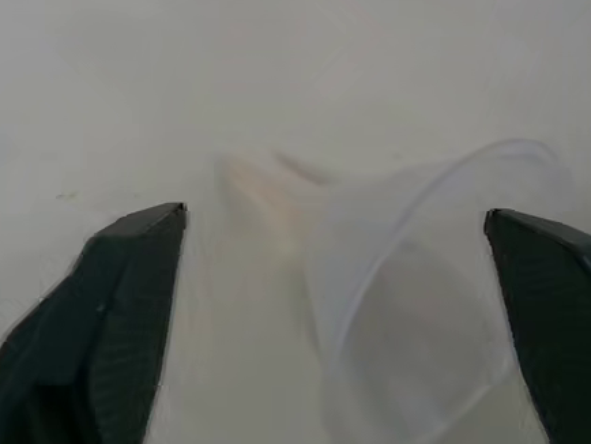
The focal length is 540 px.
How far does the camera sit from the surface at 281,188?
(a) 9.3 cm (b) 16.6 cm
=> (b)
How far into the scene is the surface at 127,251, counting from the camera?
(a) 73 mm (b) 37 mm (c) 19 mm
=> (a)
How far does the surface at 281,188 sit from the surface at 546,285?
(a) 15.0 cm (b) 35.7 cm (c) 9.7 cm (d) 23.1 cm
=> (c)
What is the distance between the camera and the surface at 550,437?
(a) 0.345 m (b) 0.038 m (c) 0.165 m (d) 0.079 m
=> (d)
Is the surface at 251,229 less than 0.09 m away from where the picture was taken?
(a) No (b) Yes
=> (a)
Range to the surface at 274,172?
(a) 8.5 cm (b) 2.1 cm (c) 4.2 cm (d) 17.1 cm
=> (d)
